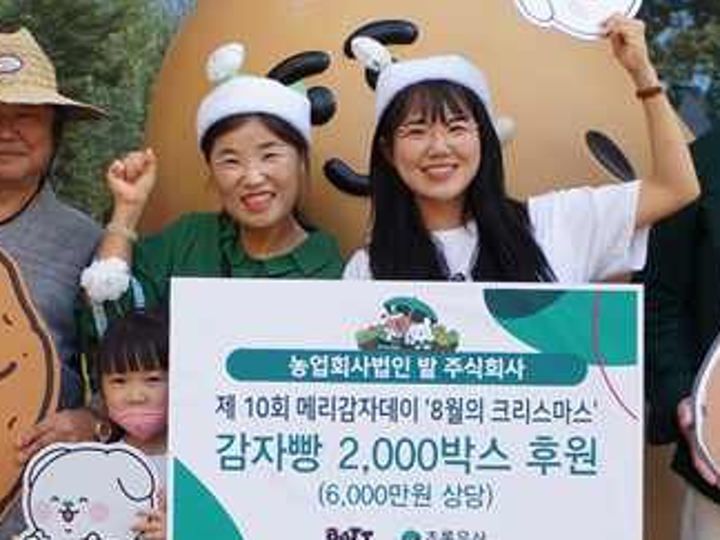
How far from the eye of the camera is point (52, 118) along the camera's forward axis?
2597mm

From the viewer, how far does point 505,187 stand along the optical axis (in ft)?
8.19

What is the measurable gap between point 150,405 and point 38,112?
60 cm

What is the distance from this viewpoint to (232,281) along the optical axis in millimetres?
2291

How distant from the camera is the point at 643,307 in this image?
241 cm

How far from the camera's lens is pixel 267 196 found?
2.40 m

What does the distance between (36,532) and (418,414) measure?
689 mm

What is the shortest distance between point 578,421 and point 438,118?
57 centimetres

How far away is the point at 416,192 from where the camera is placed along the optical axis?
237cm

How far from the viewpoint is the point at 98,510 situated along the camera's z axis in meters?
2.30

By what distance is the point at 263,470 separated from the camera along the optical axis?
7.53 feet

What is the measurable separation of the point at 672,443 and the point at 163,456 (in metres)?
0.99

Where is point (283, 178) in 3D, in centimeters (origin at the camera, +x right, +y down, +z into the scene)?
(-14, -16, 241)

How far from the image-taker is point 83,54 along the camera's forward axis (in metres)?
3.81

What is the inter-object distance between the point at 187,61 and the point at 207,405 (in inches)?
32.4

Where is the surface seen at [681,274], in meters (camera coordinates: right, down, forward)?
(0.61, 0.01, 2.57)

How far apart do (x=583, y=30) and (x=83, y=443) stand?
1.13 metres

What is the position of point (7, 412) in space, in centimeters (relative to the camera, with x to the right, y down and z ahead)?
(-62, 25, 238)
